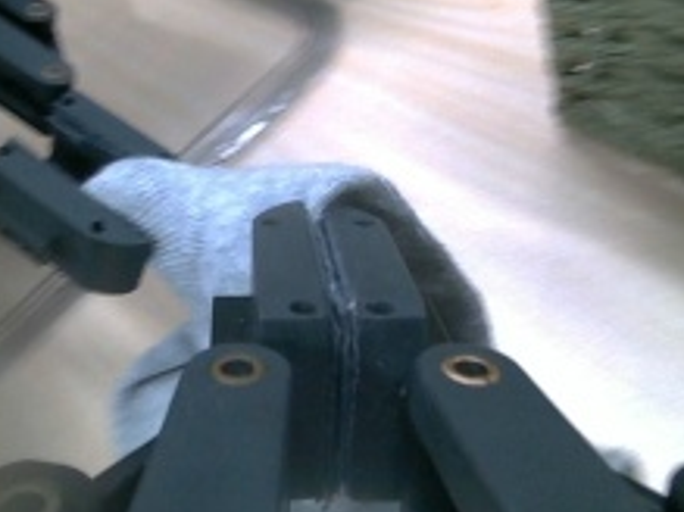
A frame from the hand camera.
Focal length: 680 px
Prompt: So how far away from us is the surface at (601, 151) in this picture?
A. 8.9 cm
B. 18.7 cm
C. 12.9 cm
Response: B.

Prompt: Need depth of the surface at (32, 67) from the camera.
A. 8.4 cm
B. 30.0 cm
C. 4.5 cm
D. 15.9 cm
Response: D.

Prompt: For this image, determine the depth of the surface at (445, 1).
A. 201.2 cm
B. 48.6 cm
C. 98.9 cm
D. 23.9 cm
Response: D.

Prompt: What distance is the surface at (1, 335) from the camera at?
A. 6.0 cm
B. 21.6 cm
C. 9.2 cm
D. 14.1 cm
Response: B.

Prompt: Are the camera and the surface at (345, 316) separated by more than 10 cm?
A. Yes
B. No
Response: B.

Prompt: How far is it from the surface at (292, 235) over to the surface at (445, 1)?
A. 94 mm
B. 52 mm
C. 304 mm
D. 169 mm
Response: D.

